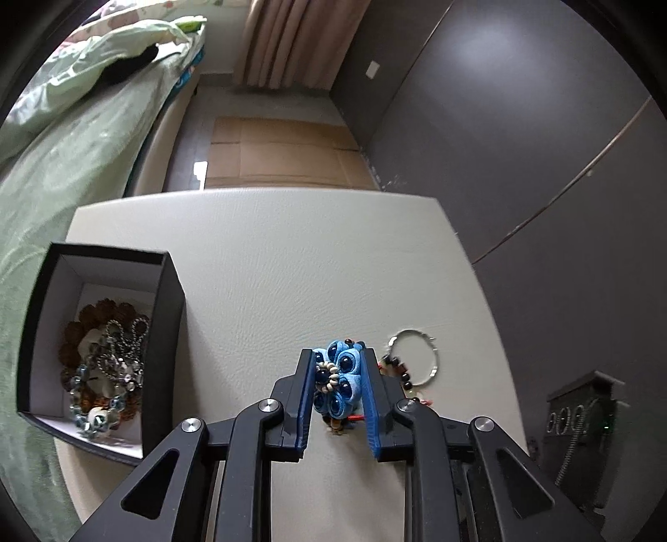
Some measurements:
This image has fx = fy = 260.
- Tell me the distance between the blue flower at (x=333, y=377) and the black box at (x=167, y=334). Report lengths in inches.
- 3.8 in
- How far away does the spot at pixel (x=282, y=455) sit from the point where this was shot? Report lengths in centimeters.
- 6.6 cm
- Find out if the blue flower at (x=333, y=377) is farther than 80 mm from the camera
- yep
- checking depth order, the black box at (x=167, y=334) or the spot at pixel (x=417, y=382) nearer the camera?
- the black box at (x=167, y=334)
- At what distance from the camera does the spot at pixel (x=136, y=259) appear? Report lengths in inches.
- 4.4 in
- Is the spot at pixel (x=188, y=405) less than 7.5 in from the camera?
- yep
